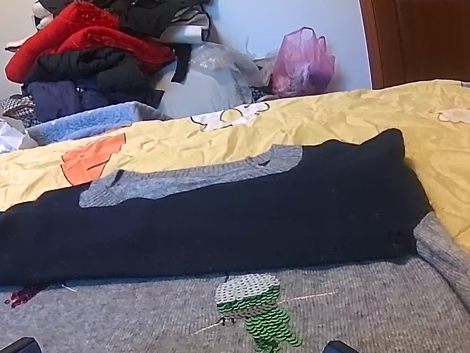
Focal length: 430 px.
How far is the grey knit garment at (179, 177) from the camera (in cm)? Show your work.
True size ≈ 20.8 cm
Opposite edges: (82, 193), (301, 158)
Size in the image = √((301 - 82)² + (193 - 158)²) = 222 px
Depth = focal length · true size / size in the image = 430 · 20.8 / 222 = 40.3 cm
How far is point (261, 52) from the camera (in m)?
2.083
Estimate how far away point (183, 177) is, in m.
0.383
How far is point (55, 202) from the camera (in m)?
0.409
